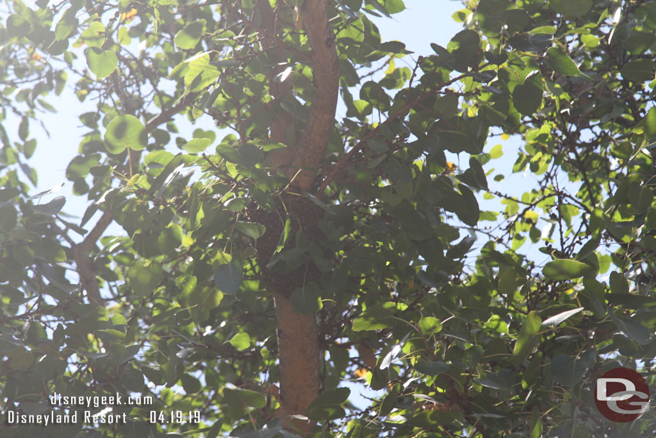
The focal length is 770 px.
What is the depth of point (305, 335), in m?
1.30
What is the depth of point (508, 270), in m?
1.19
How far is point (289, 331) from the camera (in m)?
1.30
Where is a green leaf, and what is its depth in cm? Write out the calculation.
Pixel: (566, 269)
Opposite edges: (542, 270), (594, 269)
Size in pixels = √((594 − 542)² + (270 − 269)²) = 52 px
True size ≈ 7.0 cm
Distance = focal length × true size / size in pixels = 770 × 7.0 / 52 = 103.7 cm
